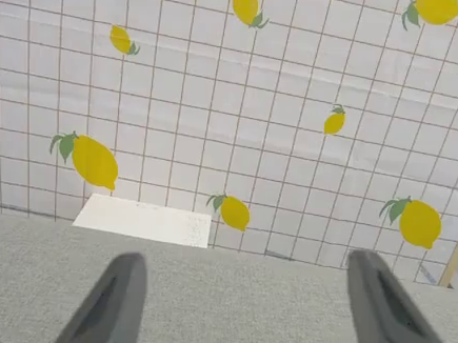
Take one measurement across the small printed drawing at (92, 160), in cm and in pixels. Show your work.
Real size ~ 12.2 cm
Edges: (62, 135), (115, 180)
Size in the image = sqrt((115 - 62)**2 + (180 - 135)**2) = 70 px
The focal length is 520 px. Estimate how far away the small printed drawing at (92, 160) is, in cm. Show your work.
Distance from the camera = focal length * real size / size in the image = 520 * 12.2 / 70 = 90.6 cm
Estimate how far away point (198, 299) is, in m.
0.365
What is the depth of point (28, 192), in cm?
96.6
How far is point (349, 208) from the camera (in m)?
0.952
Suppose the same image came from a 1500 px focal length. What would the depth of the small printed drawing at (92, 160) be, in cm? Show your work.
Distance from the camera = focal length * real size / size in the image = 1500 * 12.2 / 70 = 261.4 cm
